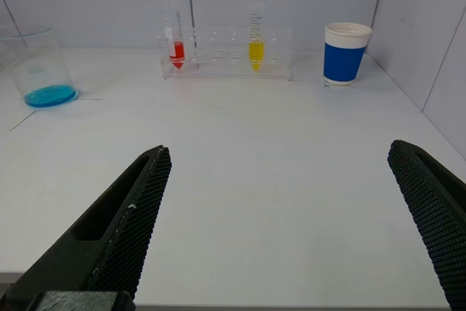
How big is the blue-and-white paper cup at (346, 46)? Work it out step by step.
True span ≈ 11.1 cm
Edge pixels: (345, 85), (348, 22)
Apparent span = √((348 - 345)² + (85 - 22)²) = 63 px
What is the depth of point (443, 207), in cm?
8.7
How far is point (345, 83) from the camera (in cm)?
52.0
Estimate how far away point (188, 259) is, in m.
0.244
